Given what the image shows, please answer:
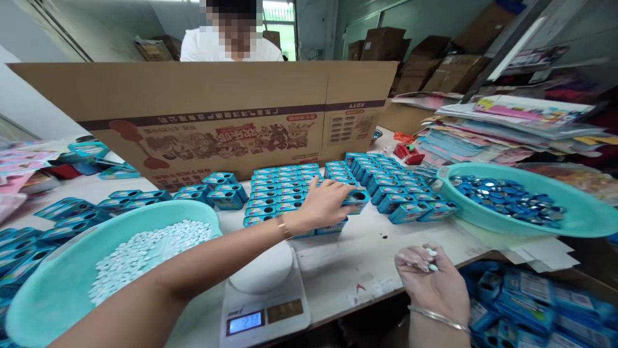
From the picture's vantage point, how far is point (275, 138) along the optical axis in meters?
0.563

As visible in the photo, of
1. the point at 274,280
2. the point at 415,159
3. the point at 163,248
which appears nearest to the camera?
the point at 274,280

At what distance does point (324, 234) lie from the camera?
448 millimetres

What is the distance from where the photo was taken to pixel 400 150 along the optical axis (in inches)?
29.00

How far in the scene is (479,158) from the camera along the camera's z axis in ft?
1.930

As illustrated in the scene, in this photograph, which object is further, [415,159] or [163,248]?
[415,159]

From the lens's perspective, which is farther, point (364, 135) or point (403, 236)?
point (364, 135)

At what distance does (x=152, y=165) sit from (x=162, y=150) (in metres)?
0.092

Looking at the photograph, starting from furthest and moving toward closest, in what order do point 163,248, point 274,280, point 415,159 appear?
point 415,159 > point 163,248 > point 274,280

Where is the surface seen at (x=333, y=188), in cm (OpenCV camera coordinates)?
(5.4, 3.4, 28.3)

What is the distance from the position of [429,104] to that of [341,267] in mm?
1165

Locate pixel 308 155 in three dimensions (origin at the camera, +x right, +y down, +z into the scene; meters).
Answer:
(0.019, -0.114, 0.675)

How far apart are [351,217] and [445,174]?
0.356 metres

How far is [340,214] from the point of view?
0.870ft

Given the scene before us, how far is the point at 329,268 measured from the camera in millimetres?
367

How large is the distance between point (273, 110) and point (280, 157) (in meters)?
0.232

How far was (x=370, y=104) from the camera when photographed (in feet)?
1.905

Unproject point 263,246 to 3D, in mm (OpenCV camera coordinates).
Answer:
(-60, 142, 225)

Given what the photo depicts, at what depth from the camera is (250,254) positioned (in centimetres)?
21.4

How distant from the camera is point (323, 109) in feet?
1.739

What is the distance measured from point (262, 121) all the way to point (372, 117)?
0.444 meters

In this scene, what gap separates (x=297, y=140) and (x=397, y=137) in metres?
0.817
